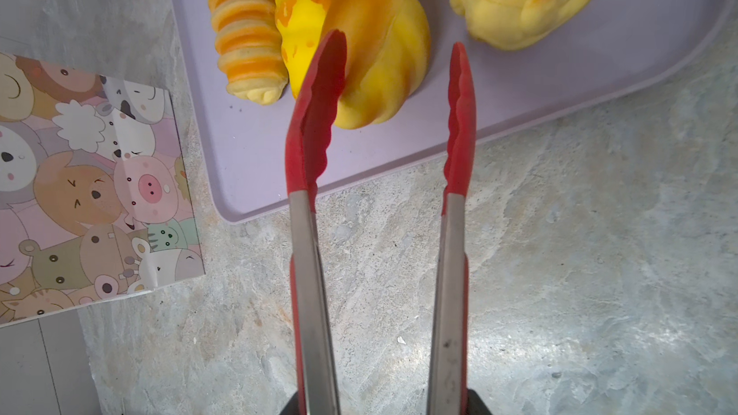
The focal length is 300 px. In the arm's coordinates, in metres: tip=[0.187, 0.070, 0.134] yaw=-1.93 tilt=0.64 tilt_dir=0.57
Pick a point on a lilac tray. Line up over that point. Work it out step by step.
Lilac tray: at (654, 14)
Spot straight below the gripper: (379, 408)
Gap right in the picture ~ 0.081 m
Gap up in the picture ~ 0.143 m
Picture right, in the arm's axes = (cos(yaw), sin(yaw)) = (cos(-1.93), sin(-1.93)) = (-0.352, -0.936)
Picture up, in the arm's axes = (-sin(yaw), cos(yaw)) = (0.936, -0.352)
Move = gap right * picture right + gap up * picture up = 0.081 * (-0.352, -0.936) + 0.143 * (0.936, -0.352) = (0.105, -0.126) m
Target = tip + move = (0.187, 0.070) + (0.105, -0.126) = (0.292, -0.056) m
Distance to move = sqrt(0.105**2 + (-0.126)**2) = 0.164 m
Already lined up (within 0.02 m)? 0.164 >= 0.02, so no
